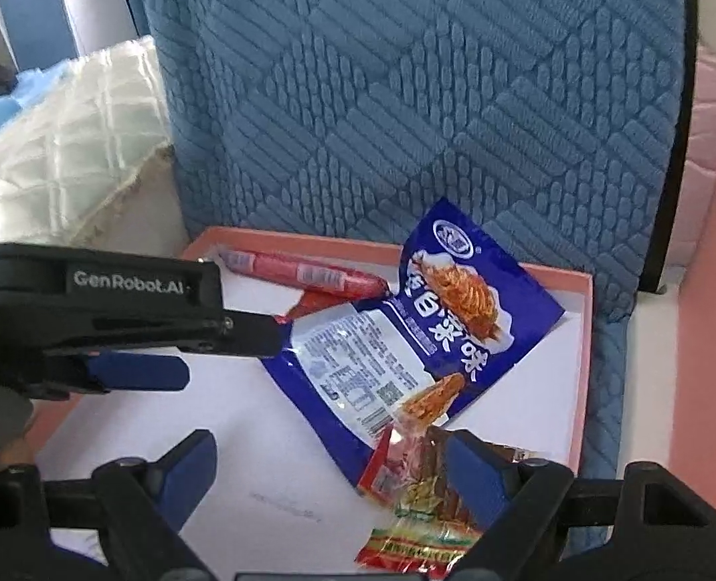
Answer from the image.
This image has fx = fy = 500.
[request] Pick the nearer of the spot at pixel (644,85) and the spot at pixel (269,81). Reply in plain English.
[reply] Going with the spot at pixel (644,85).
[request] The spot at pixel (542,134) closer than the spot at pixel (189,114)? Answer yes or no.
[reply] yes
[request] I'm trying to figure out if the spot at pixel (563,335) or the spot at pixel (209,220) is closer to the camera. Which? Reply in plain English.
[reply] Looks like the spot at pixel (563,335).
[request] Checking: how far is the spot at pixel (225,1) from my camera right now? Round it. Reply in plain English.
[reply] I'd say 11 inches.
